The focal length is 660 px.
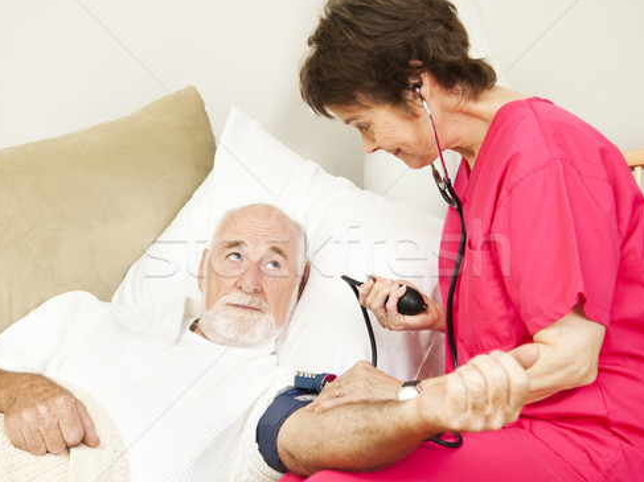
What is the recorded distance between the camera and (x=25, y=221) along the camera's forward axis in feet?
4.71

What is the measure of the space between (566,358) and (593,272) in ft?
0.39

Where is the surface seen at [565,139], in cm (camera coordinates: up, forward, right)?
(14, 92, 34)

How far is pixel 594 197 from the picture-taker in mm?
883

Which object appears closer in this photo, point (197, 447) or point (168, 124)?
point (197, 447)

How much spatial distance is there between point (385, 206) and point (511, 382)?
38.3 inches

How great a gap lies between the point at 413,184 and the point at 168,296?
0.70 meters

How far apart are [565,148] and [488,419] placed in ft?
1.40

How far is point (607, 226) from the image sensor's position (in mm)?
872

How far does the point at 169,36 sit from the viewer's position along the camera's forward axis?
1.96m

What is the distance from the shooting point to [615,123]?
6.25 feet

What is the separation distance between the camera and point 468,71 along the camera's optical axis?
1125mm

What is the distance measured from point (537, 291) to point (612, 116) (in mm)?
1251

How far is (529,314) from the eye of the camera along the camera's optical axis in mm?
876

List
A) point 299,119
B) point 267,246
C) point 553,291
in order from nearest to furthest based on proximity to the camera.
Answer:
point 553,291, point 267,246, point 299,119

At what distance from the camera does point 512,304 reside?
100 cm

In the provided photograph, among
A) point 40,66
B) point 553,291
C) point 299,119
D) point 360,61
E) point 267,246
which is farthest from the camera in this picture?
point 299,119

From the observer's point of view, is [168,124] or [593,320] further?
[168,124]

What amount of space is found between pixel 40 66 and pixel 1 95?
13 cm

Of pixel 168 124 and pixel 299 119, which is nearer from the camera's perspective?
pixel 168 124

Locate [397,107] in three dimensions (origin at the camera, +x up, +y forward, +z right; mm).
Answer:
(234, 1155, 132)

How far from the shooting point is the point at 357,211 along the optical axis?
1592 millimetres

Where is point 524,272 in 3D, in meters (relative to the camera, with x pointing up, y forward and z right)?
(-0.04, 0.88, 0.27)
